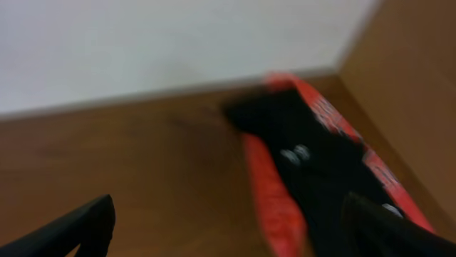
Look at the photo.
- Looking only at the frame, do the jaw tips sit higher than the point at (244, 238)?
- Yes.
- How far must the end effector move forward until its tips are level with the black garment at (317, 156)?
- Approx. 313 millimetres.
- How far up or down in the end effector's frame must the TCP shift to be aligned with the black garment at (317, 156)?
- 166 millimetres down.
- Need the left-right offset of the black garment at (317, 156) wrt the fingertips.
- 175 millimetres to the right.
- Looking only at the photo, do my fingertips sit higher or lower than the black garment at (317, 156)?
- Lower.
